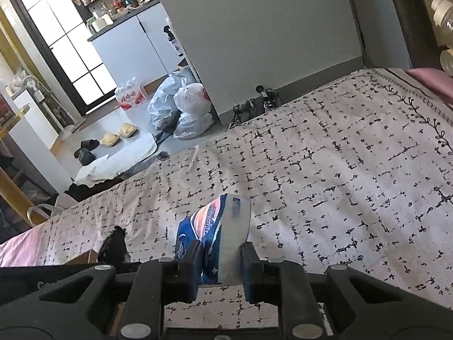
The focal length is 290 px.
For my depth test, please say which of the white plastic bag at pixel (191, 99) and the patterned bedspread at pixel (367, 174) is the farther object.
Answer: white plastic bag
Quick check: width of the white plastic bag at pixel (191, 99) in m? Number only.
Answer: 0.173
